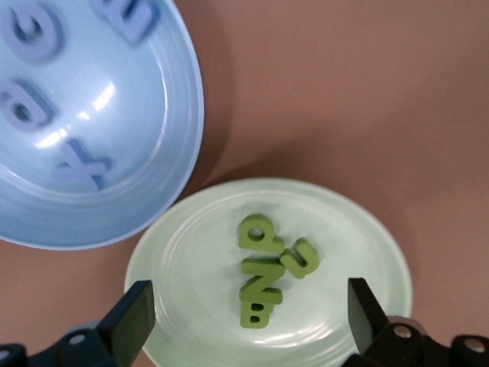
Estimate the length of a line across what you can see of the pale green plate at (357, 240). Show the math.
Physical span ~ 18.5 cm
Edges: (127, 272), (409, 272)
Apparent span = 409 - 127 = 282 px
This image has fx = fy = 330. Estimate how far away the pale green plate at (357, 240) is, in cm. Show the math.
Distance from the camera = focal length * physical span / apparent span = 330 * 18.5 / 282 = 21.6 cm
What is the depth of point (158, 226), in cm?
20.5
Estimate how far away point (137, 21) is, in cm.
18.4
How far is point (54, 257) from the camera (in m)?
0.25
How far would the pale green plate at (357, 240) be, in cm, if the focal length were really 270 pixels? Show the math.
Distance from the camera = focal length * physical span / apparent span = 270 * 18.5 / 282 = 17.7 cm
